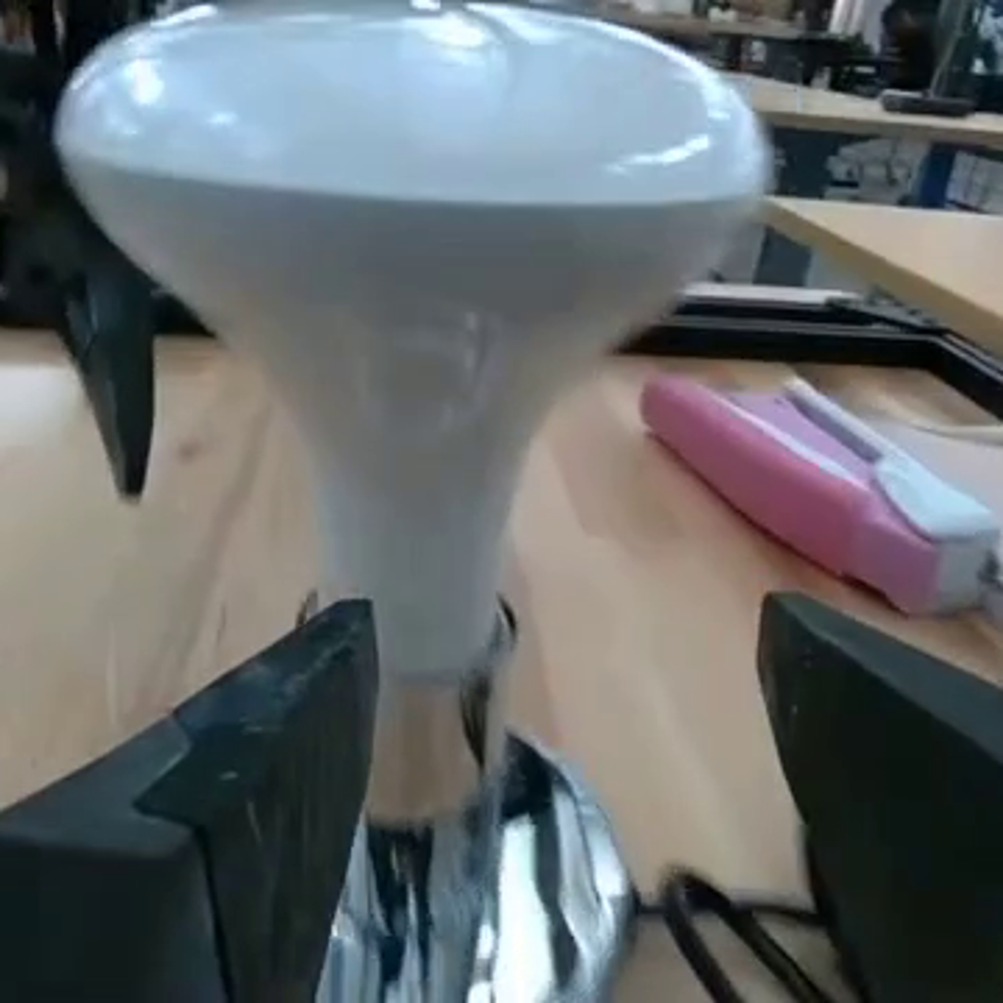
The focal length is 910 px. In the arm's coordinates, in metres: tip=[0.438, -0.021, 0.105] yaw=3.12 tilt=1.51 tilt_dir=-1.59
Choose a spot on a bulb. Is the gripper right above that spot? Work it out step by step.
Bulb: pixel (416, 280)
Spot straight below the gripper: (566, 653)
Offset right in the picture ~ -0.021 m
Offset up in the picture ~ -0.003 m
Picture right, in the arm's axes = (cos(yaw), sin(yaw)) = (cos(3.12), sin(3.12)) = (-1.000, 0.022)
Picture up, in the arm's axes = (-sin(yaw), cos(yaw)) = (-0.022, -1.000)
Move = offset right * picture right + offset up * picture up = -0.021 * (-1.000, 0.022) + (-0.003) * (-0.022, -1.000) = (0.021, 0.003) m
Target = tip + move = (0.438, -0.021) + (0.021, 0.003) = (0.459, -0.018) m
Distance to move = sqrt(0.021**2 + 0.003**2) = 0.021 m
Lined up (within 0.02 m)? 0.021 >= 0.02, so no
